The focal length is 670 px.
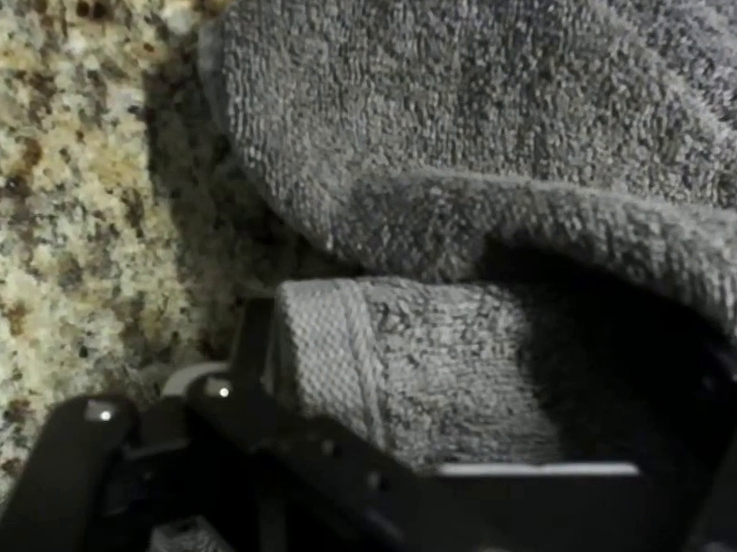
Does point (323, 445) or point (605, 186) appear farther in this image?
point (605, 186)

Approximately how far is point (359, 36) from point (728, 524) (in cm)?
15.4

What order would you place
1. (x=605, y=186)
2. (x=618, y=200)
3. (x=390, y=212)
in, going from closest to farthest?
1. (x=618, y=200)
2. (x=390, y=212)
3. (x=605, y=186)

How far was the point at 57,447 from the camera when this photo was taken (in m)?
0.097

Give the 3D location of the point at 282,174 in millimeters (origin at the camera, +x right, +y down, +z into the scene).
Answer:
(-23, -27, 178)

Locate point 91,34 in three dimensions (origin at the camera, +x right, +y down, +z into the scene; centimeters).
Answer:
(-8.5, -7.4, 19.8)

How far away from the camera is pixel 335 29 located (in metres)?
0.188

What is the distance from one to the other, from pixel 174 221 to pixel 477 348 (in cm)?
10.4

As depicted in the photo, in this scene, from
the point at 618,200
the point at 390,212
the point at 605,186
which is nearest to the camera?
the point at 618,200

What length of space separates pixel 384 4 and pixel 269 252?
0.081m

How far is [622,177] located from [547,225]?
0.059 metres

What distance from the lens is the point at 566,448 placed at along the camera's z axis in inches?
6.15

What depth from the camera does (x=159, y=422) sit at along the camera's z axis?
0.112 metres

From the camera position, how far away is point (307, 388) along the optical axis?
15.2cm

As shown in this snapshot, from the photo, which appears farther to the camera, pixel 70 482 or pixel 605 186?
pixel 605 186

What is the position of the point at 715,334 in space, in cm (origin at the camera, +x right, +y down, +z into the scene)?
(7.0, 1.2, 13.8)

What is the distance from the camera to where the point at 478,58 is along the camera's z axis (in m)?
0.191

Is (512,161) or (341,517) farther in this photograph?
(512,161)

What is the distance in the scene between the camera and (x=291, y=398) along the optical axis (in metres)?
0.155

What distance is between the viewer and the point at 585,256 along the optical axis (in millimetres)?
146

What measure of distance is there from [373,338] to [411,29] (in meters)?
0.092

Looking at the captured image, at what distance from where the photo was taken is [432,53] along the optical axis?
0.626 ft

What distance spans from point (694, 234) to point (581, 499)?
0.070 metres
